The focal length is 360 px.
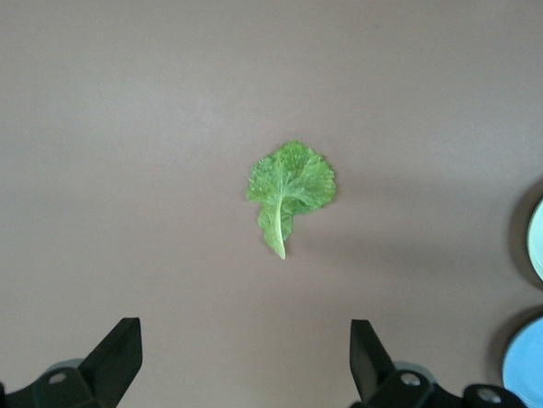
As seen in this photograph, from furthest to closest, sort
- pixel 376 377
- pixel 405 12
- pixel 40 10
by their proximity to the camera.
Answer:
1. pixel 40 10
2. pixel 405 12
3. pixel 376 377

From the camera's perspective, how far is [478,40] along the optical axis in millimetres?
502

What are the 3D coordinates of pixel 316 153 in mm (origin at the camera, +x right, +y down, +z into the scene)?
(68, -77, 538)

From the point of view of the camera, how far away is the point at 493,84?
20.01 inches

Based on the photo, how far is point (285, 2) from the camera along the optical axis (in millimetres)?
511

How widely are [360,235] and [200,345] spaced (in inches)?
12.71

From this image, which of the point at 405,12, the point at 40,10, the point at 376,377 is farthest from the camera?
the point at 40,10

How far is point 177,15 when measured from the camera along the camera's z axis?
1.716ft

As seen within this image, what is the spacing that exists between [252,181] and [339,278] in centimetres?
20.6

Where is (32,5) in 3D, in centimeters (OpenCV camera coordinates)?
(-36.4, -30.1, 53.5)

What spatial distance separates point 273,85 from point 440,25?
0.249 m

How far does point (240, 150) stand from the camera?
0.545m

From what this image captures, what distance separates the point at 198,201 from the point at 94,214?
175mm

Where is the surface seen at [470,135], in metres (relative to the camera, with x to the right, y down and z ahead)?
(0.292, -0.100, 0.520)

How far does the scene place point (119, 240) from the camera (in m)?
0.578

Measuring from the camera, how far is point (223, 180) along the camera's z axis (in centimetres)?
55.3

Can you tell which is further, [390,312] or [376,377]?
[390,312]

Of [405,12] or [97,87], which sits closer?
[405,12]

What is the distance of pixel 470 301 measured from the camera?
555mm

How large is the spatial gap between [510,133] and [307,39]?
0.325 metres

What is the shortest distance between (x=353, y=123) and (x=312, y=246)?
7.77 inches

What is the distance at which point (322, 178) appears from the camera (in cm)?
52.9
